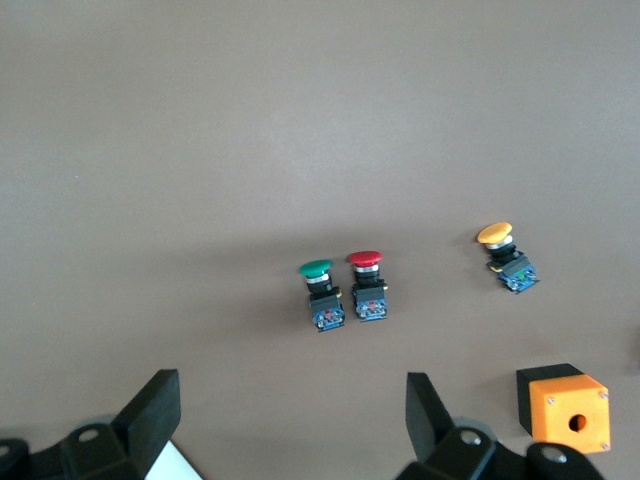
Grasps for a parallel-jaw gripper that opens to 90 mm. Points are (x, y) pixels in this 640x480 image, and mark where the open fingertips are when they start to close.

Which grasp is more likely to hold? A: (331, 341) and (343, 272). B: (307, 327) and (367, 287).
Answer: A

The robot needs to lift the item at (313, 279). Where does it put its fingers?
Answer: [[312, 328], [334, 258]]

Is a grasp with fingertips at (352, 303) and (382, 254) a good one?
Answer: No

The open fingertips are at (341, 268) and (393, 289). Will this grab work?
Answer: Yes

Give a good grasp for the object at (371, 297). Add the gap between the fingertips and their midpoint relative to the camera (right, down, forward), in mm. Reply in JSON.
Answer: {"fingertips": [[343, 282], [392, 276]], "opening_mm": 59, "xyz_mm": [55, 45, 465]}

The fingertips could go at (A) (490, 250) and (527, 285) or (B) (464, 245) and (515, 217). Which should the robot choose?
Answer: B

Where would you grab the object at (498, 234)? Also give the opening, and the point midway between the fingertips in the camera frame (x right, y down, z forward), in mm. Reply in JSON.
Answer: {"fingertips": [[481, 270], [523, 245]], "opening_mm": 58, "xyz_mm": [218, 20, 465]}

